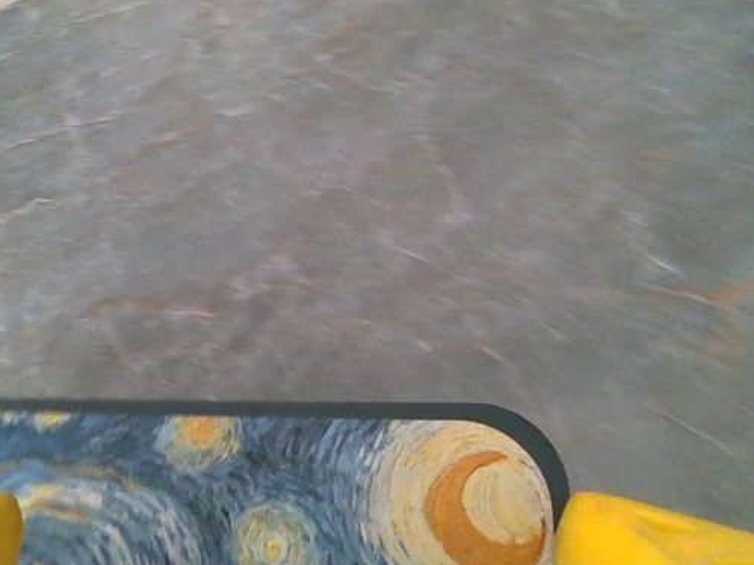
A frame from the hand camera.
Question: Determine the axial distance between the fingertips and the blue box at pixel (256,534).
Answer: 1.3 centimetres.

